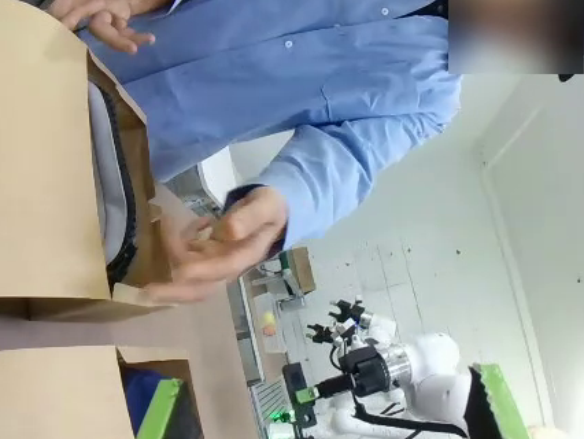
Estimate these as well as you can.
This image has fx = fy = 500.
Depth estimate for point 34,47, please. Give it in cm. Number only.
34.5
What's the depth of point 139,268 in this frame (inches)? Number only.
21.8
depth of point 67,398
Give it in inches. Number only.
11.6
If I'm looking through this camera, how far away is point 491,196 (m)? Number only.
3.529
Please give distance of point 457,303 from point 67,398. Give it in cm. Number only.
338.1
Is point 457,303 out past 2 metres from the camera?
yes
